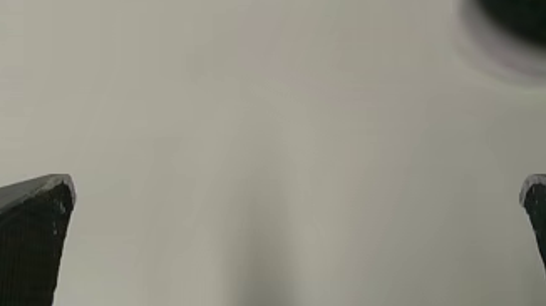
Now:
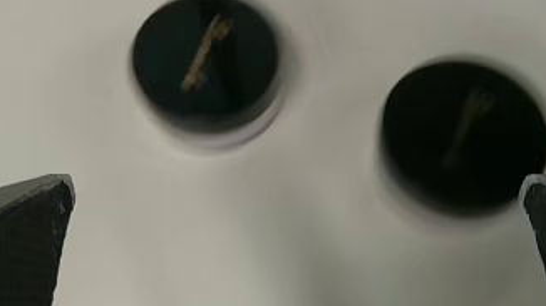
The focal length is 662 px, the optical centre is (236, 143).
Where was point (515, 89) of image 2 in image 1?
out of view
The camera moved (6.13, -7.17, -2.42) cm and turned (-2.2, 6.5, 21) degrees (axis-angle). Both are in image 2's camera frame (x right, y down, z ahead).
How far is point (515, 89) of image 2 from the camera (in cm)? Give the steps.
Same point in image 1: out of view, so can't triangulate
Depth ≈ 20.1 cm
